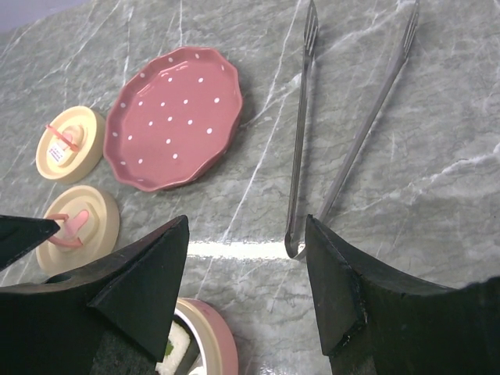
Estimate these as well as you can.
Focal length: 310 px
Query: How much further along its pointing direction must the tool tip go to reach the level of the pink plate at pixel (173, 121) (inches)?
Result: 8.8 in.
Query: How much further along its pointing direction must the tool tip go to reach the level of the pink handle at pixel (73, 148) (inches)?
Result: 8.8 in.
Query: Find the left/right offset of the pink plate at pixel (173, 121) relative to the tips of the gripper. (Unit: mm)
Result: 99 mm left.
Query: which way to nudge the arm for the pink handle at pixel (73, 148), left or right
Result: Left.
